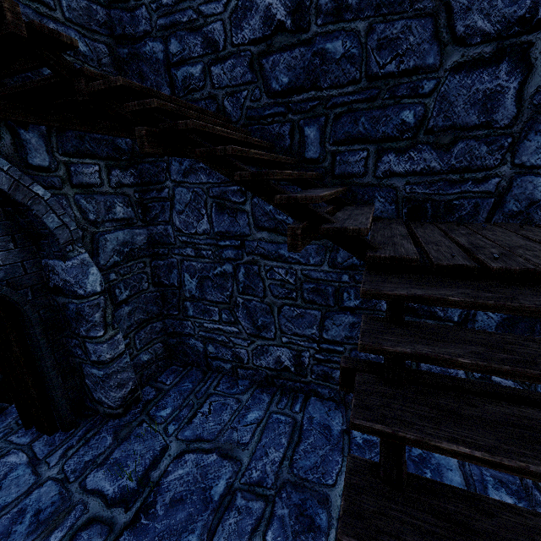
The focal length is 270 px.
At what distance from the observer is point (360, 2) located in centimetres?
301

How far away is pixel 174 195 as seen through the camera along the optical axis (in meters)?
4.70

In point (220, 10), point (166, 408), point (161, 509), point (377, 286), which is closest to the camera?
point (377, 286)

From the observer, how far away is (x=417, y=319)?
384 centimetres

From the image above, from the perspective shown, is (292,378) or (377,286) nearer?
(377,286)

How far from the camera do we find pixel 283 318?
465 centimetres

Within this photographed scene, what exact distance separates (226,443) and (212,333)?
6.30 ft

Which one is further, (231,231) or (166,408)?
(166,408)

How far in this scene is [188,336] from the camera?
18.5 feet

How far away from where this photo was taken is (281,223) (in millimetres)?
4145

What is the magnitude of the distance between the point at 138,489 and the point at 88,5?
6.64 meters

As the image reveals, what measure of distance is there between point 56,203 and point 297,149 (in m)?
3.28

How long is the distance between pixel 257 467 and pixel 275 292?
8.20 ft

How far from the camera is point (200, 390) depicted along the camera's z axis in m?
5.21

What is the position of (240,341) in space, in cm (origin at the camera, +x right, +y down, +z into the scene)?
(-57, 136, 516)

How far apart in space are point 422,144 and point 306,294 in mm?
2522

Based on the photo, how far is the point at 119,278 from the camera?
463 centimetres

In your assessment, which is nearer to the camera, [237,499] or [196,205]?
[237,499]

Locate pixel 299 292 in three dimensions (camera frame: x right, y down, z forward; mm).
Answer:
(473, 364, 4391)

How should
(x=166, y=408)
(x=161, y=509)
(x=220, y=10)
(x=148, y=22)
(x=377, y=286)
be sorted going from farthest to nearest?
(x=166, y=408) → (x=148, y=22) → (x=220, y=10) → (x=161, y=509) → (x=377, y=286)

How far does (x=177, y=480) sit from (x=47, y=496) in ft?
5.41

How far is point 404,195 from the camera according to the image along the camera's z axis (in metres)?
3.43

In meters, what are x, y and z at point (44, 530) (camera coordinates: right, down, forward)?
(-2.64, 3.03, 3.15)
